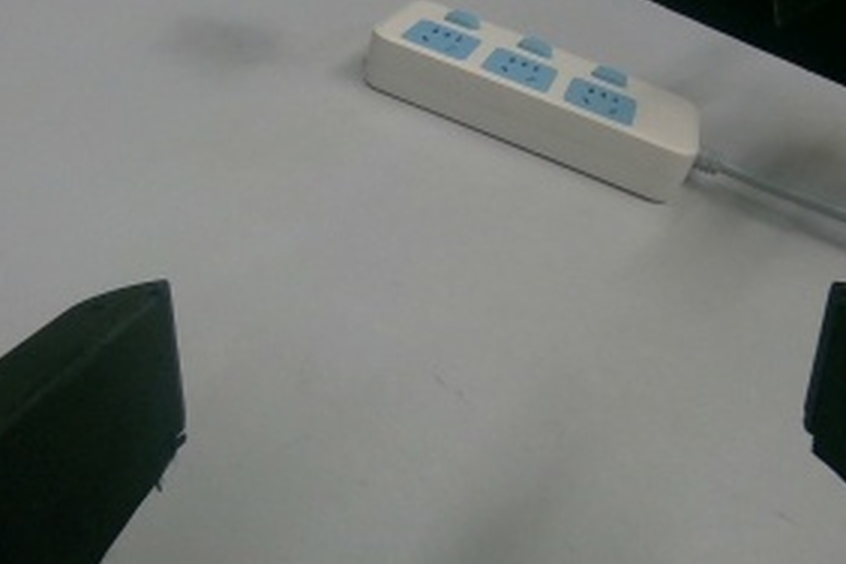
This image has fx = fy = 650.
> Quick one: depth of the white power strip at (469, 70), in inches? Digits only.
12.1
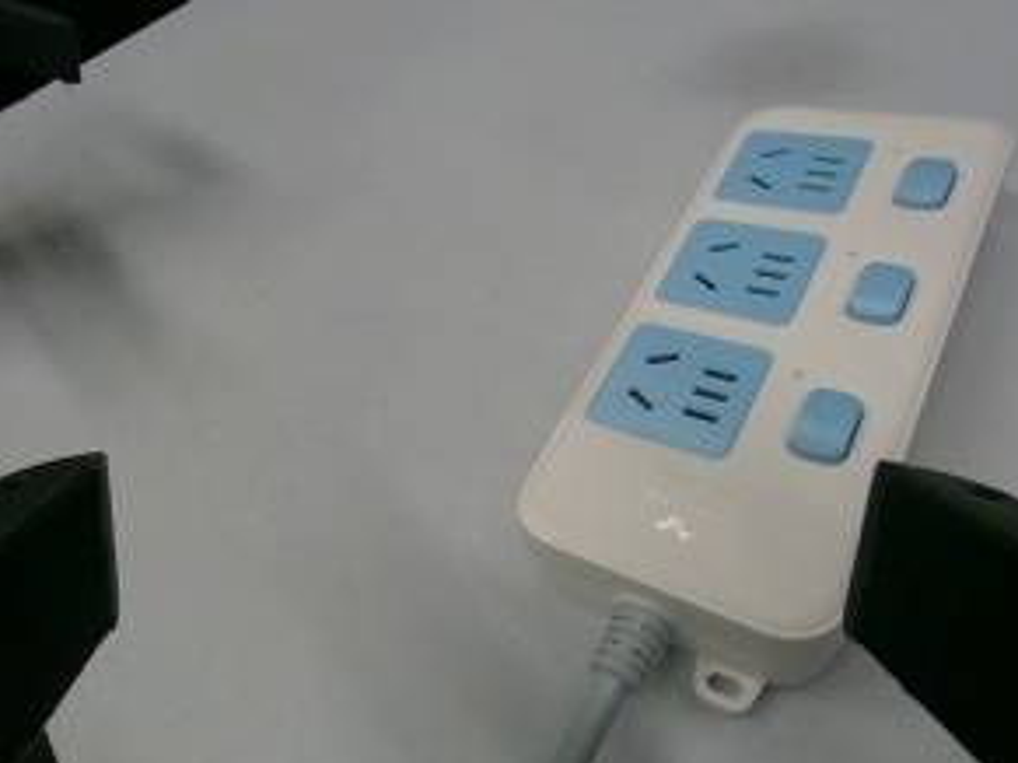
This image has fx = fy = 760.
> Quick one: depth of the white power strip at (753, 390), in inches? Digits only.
6.8
